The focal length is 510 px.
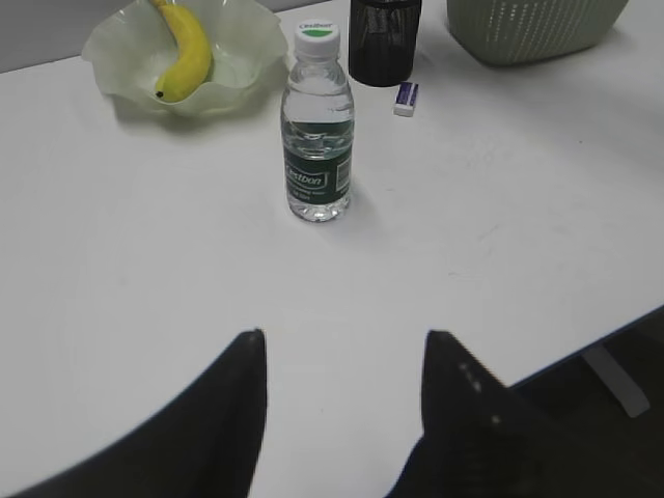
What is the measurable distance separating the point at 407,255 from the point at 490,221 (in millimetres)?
88

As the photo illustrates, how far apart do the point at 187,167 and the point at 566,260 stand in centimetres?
35.7

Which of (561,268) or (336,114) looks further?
(561,268)

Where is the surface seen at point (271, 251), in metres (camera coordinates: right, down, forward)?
(-0.052, 0.018, 0.435)

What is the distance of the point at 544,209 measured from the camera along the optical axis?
471 millimetres

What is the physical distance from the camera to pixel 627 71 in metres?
0.616

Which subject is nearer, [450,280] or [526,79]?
[450,280]

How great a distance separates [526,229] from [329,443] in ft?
0.831

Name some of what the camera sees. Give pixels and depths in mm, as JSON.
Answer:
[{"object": "bottle", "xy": [317, 144], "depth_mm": 381}]

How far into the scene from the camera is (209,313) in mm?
396

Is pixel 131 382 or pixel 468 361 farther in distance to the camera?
pixel 131 382

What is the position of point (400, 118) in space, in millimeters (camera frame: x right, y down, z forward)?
(74, -121, 553)

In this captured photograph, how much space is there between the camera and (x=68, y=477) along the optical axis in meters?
0.064

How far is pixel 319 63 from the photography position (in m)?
0.349

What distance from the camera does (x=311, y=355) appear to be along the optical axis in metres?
0.375

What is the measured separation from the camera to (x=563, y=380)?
43.89 inches

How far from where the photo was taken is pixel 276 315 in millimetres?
396

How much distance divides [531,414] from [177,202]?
428 mm
